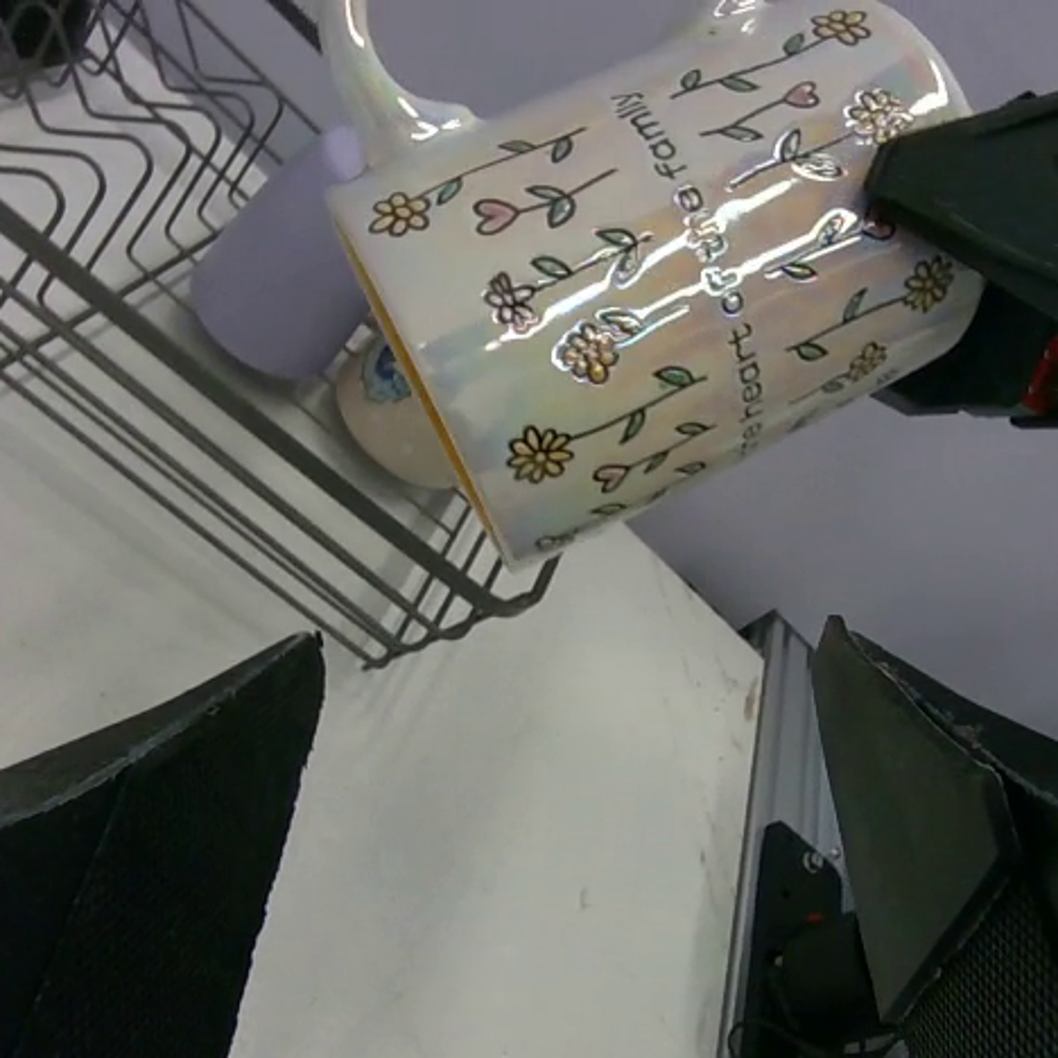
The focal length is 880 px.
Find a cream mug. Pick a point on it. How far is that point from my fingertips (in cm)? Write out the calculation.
Where the fingertips would meet: pixel (567, 695), depth ≈ 14.8 cm
Cream mug: pixel (629, 276), depth ≈ 15.2 cm
Forward = object depth - fingertip depth = 15.2 - 14.8 = 0.4 cm
Right of the fingertips ≈ 1.1 cm
Down from the fingertips ≈ -7.2 cm
Straight-line distance = sqrt(forward^2 + right^2 + down^2) = sqrt(0.4^2 + 1.1^2 + (-7.2)^2) = 7.3 cm
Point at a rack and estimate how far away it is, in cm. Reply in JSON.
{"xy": [62, 168], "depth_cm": 43.0}
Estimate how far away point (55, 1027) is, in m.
0.080
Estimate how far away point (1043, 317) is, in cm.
21.9
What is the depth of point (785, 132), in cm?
15.7
